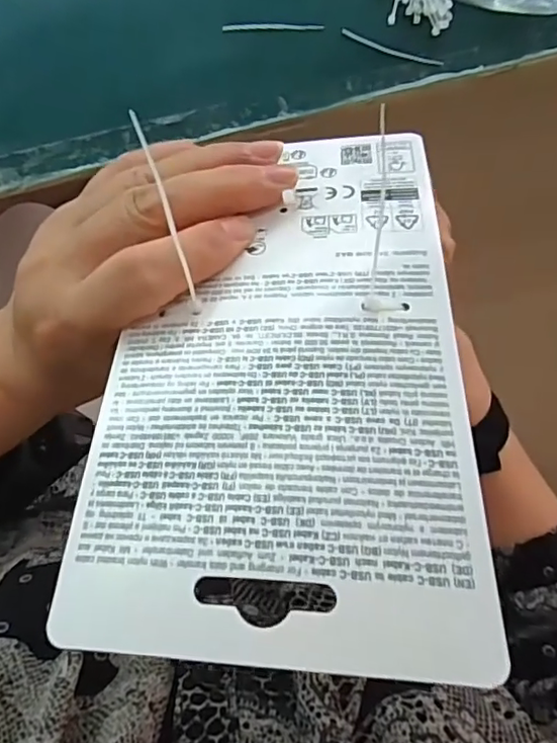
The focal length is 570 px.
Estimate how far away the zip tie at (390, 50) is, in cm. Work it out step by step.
Endpoints: (340, 31), (441, 66)
Real size ~ 7.1 cm
Size in the image = sqrt((441 - 340)**2 + (66 - 31)**2) = 107 px
Depth = focal length * real size / size in the image = 570 * 7.1 / 107 = 37.8 cm
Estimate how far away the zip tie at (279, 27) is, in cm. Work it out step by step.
Endpoints: (221, 27), (325, 27)
Real size ~ 6.8 cm
Size in the image = 325 - 221 = 104 px
Depth = focal length * real size / size in the image = 570 * 6.8 / 104 = 37.3 cm
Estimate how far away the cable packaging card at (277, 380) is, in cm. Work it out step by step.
Endpoints: (294, 142), (291, 669)
Real size ~ 15.7 cm
Size in the image = sqrt((294 - 291)**2 + (669 - 142)**2) = 527 px
Depth = focal length * real size / size in the image = 570 * 15.7 / 527 = 17.0 cm
